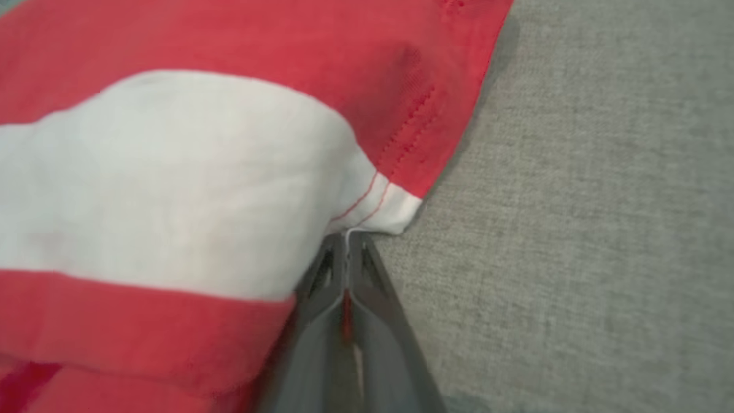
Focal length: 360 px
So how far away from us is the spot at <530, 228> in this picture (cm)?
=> 9.6 centimeters
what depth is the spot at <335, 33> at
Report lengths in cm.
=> 7.6 centimeters
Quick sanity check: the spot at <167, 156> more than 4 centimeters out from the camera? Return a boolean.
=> True
